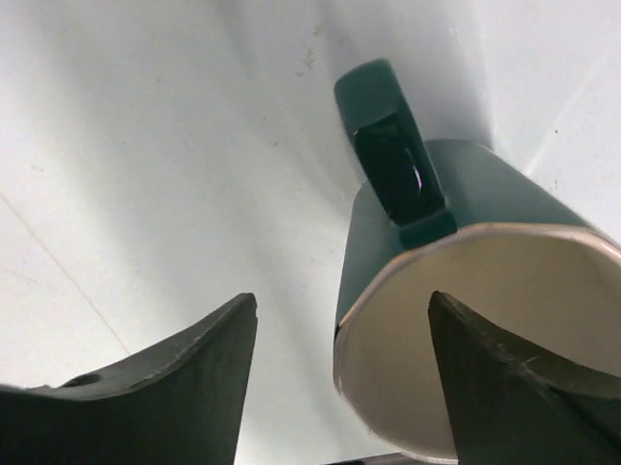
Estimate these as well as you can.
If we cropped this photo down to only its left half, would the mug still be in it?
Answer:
no
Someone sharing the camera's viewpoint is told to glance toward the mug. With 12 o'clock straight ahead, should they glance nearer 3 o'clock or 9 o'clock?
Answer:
3 o'clock
